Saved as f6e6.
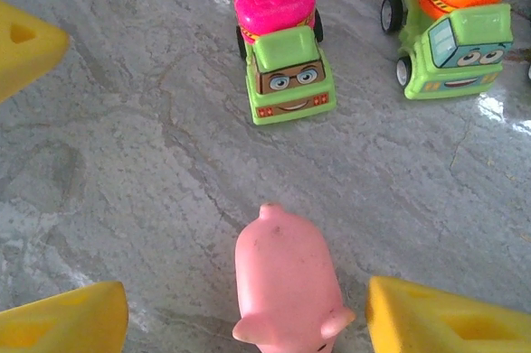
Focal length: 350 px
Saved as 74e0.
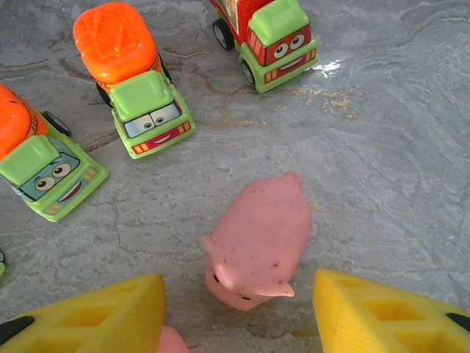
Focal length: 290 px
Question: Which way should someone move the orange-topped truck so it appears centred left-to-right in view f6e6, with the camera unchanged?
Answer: left

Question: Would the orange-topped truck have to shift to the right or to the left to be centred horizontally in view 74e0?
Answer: right

